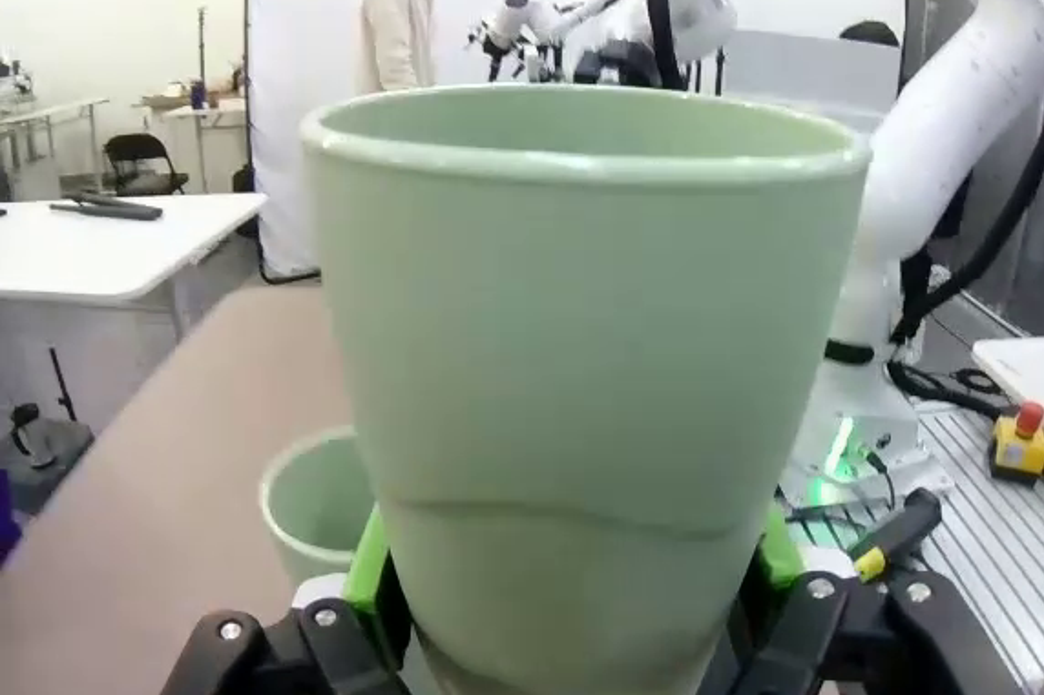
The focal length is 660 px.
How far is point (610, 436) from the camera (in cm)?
6.8
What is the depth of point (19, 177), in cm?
384.2
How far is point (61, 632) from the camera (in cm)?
29.9
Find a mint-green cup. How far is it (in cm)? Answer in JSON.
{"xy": [581, 280], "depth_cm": 6.0}
